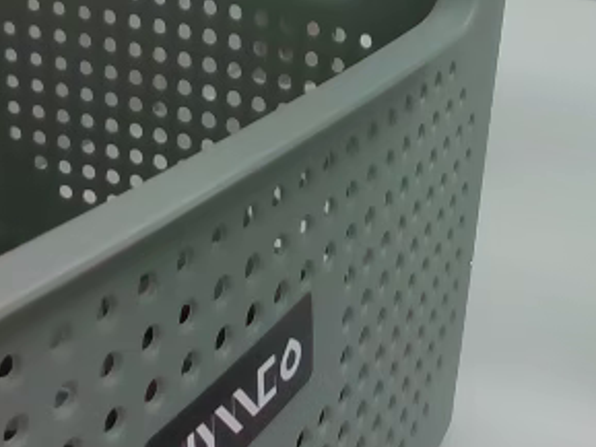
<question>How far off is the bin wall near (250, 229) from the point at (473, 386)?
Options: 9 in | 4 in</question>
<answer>9 in</answer>
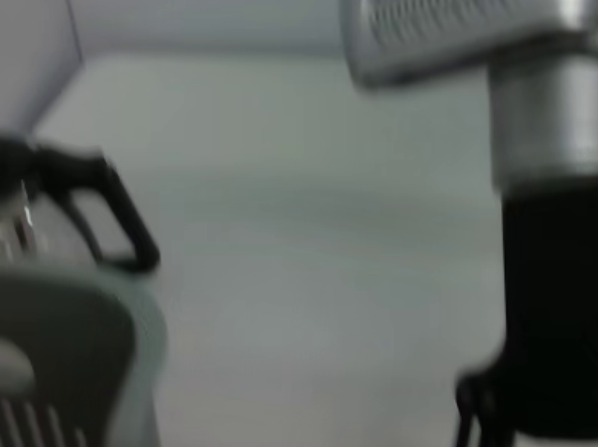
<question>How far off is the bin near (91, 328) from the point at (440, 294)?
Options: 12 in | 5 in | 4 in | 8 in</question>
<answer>12 in</answer>
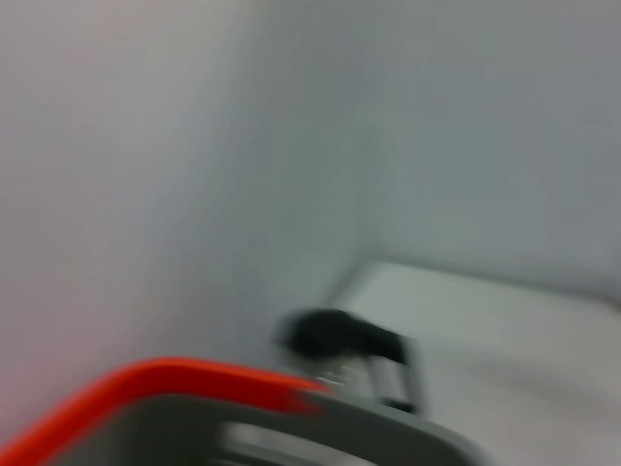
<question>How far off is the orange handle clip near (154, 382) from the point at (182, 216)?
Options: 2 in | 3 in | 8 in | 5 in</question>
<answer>5 in</answer>
